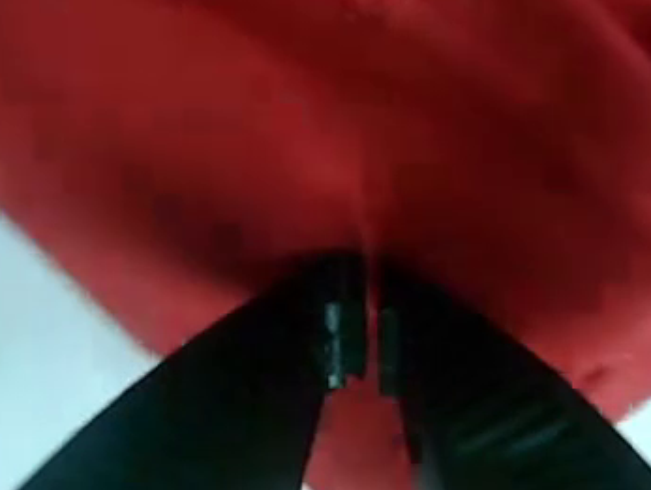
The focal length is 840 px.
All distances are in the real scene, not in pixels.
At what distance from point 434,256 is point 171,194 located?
41 mm

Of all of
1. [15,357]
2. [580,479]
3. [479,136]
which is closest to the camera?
[580,479]

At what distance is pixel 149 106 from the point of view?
0.408 ft

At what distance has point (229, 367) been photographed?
0.106 m

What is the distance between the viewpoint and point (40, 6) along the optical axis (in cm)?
11.9

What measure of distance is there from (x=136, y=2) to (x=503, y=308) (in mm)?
71

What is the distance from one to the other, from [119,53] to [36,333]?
5.2 cm

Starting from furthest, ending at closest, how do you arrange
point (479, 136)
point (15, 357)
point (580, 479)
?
point (15, 357), point (479, 136), point (580, 479)

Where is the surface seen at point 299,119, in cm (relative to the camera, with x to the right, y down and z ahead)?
(-0.4, -1.8, 12.4)

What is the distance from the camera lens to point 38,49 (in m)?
0.122

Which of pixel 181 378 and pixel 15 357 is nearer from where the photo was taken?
pixel 181 378

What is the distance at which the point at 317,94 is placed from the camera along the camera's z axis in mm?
122

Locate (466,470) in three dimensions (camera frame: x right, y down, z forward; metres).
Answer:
(0.014, 0.023, 0.087)

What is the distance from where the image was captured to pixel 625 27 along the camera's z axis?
0.111 metres

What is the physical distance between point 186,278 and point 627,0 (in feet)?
0.255

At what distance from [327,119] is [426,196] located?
19 mm

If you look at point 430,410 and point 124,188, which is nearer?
point 430,410

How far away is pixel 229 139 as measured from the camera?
0.126 metres

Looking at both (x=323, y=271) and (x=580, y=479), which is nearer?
(x=580, y=479)

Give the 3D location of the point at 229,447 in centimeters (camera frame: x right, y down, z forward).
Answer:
(-1.0, 2.1, 9.3)

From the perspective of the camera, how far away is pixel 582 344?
5.12 inches

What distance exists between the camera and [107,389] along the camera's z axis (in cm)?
15.2
